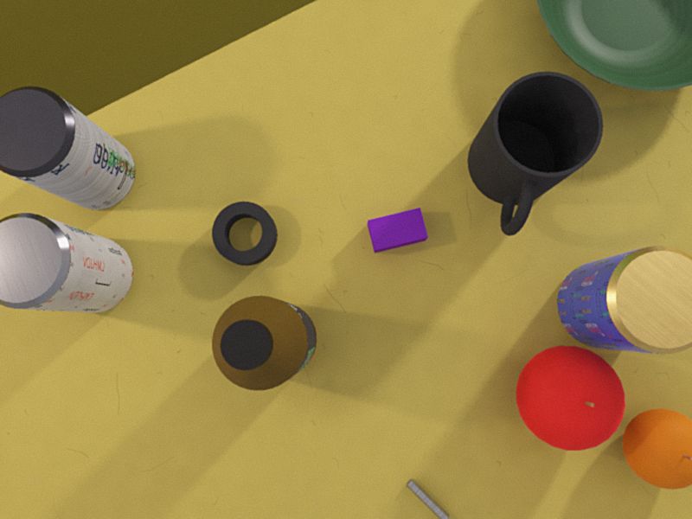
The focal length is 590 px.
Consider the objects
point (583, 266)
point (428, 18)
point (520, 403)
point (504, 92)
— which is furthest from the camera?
point (428, 18)

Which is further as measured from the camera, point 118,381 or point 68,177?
point 118,381

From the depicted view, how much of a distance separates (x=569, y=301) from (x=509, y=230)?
0.080m

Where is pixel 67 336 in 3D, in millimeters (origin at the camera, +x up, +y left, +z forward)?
(-67, 243, 515)

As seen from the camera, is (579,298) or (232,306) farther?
(579,298)

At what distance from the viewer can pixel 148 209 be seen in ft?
1.727

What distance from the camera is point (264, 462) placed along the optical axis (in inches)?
19.69

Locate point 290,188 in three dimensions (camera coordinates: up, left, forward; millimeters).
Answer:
(63, 50, 526)

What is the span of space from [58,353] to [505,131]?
437mm

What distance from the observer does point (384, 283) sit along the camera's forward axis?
51.5 centimetres

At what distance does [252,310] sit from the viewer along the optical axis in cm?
38.5

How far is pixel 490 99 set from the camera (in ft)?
1.746

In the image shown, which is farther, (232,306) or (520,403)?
(520,403)

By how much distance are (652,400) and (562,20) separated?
34.0 cm

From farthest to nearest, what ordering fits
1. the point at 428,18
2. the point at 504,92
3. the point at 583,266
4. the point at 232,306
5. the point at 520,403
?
the point at 428,18, the point at 583,266, the point at 520,403, the point at 504,92, the point at 232,306

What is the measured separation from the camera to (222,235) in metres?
0.503

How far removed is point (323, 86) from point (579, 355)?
31.5cm

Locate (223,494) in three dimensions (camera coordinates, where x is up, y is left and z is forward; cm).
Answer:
(-19.8, 10.3, 49.8)

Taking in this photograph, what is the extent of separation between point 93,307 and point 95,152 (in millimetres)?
125

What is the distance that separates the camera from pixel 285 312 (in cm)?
39.5

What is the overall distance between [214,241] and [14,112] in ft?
0.569

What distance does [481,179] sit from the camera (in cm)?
50.0

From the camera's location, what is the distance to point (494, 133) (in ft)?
1.401
